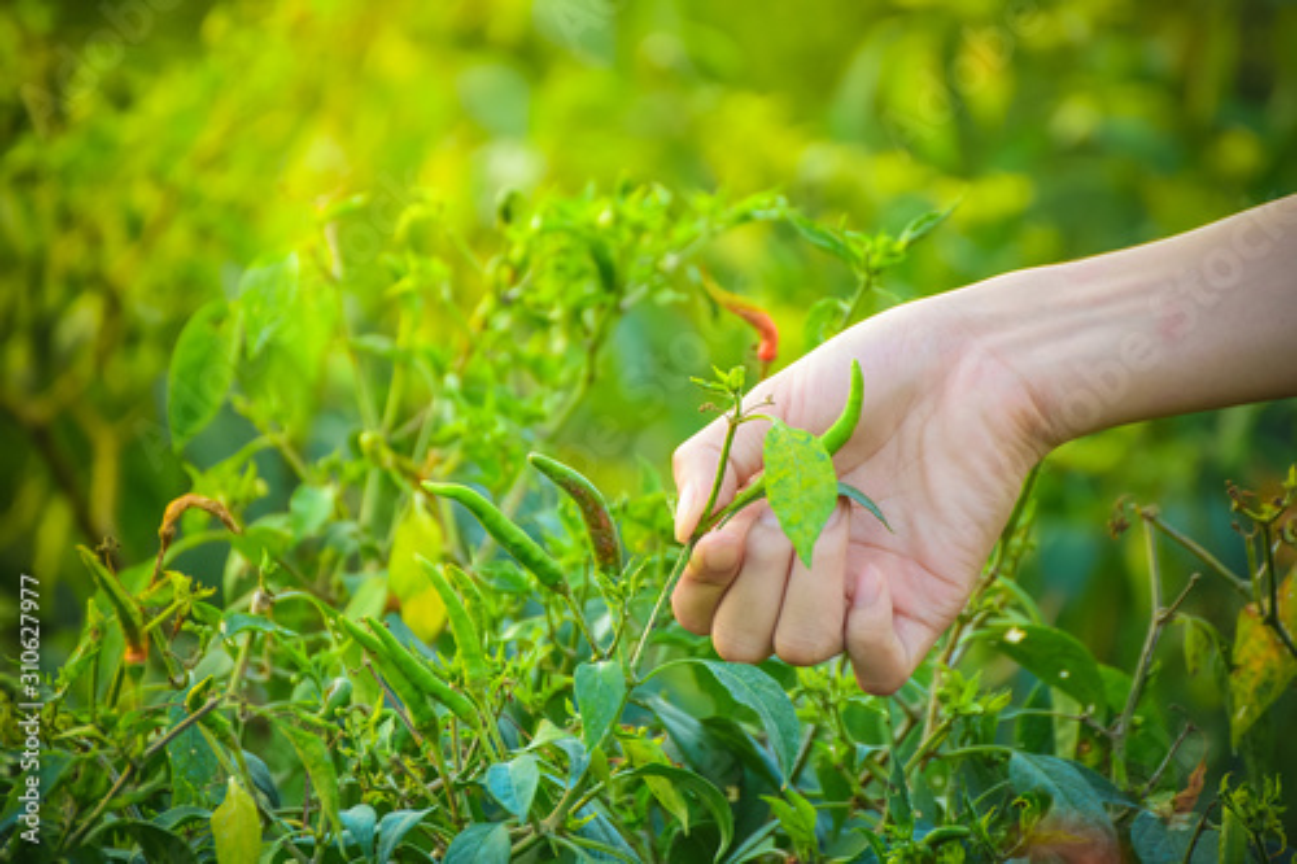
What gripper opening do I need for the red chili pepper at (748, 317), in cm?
0.7 cm
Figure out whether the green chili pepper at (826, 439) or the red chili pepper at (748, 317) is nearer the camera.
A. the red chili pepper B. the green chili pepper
B
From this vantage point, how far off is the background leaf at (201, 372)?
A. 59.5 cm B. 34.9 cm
A
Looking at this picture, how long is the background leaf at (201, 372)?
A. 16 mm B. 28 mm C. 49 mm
C
